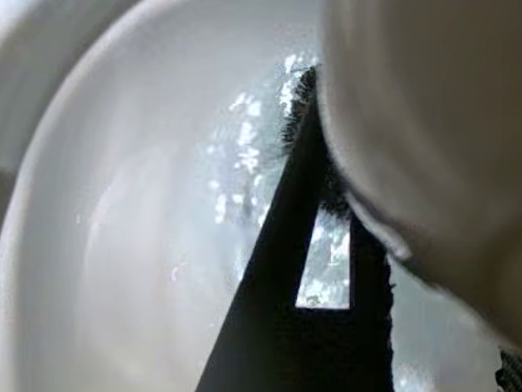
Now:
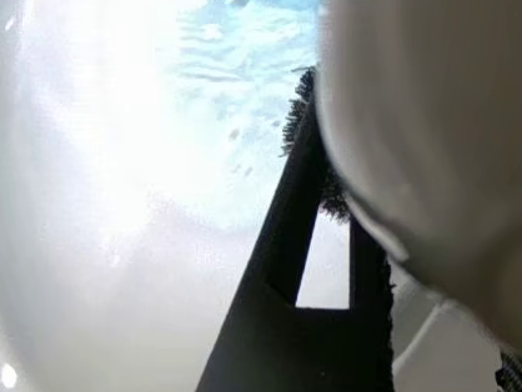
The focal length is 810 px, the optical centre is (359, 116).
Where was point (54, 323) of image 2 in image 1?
out of view
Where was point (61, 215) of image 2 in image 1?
out of view
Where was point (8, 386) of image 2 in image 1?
out of view
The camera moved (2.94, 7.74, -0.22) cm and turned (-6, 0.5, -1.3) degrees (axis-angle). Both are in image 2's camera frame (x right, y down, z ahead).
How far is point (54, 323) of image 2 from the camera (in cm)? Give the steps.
Same point in image 1: out of view, so can't triangulate
Depth by eye: about 40.4 cm
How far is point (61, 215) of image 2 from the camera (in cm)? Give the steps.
Same point in image 1: out of view, so can't triangulate
Depth by eye: about 42.2 cm
